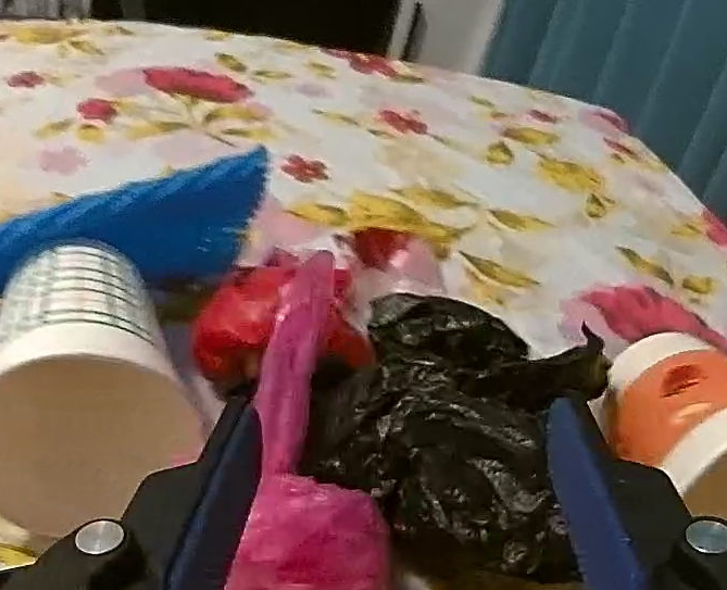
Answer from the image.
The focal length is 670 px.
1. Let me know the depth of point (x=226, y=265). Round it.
Around 26 cm.
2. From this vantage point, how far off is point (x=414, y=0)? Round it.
132 cm, roughly.
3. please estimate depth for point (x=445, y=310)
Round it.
It's roughly 21 cm from the lens.
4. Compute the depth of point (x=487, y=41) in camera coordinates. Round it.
About 138 cm.
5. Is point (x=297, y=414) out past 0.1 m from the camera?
Yes
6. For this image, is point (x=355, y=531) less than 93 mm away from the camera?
No
